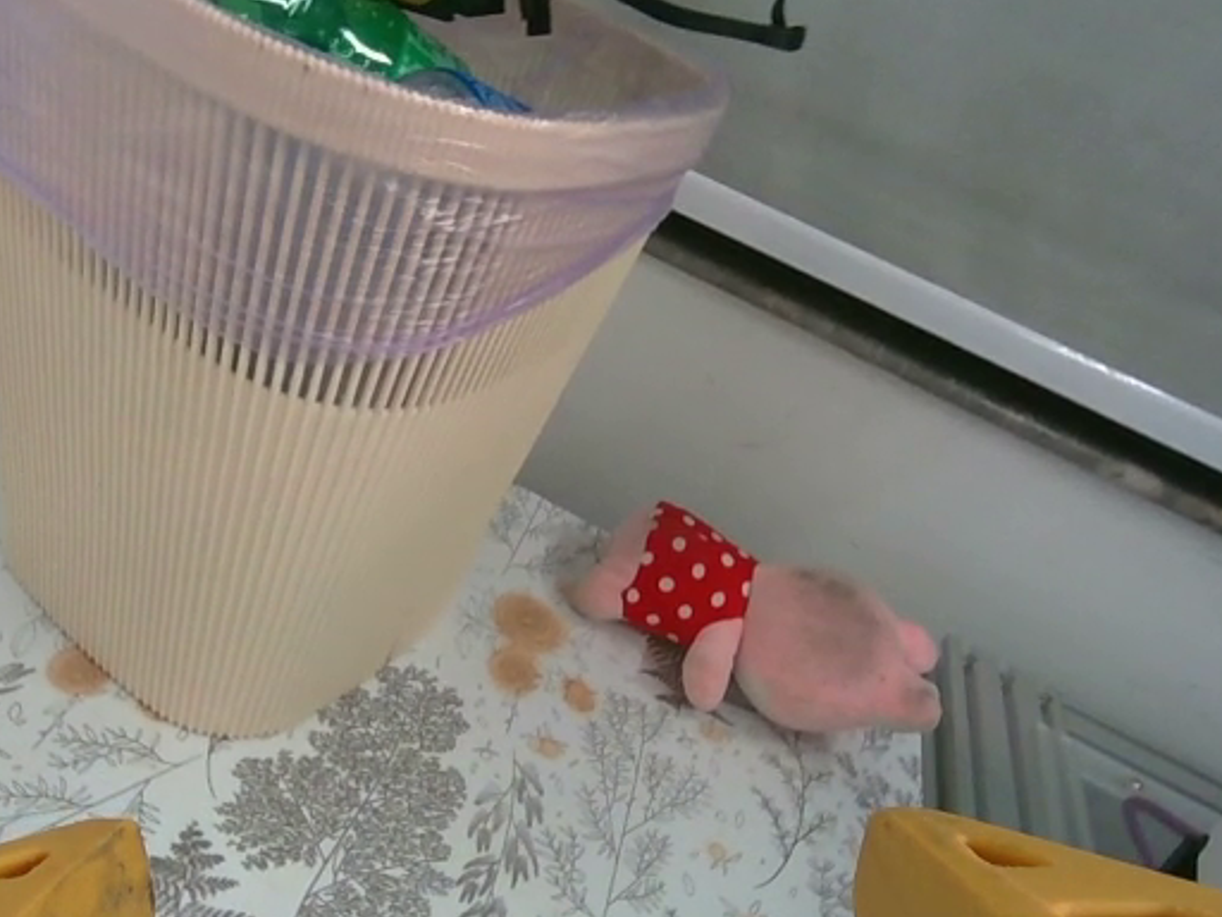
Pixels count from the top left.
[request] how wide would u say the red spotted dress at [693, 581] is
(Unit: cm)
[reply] Maybe 6.6 centimeters.
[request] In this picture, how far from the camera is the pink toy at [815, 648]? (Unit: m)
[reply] 0.512 meters.
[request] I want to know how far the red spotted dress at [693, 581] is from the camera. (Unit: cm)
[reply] Roughly 53.8 centimeters from the viewpoint.
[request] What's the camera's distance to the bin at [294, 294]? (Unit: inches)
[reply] It's about 10.9 inches away.
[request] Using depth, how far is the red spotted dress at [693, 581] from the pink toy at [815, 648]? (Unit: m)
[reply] They're about 0.075 meters apart.
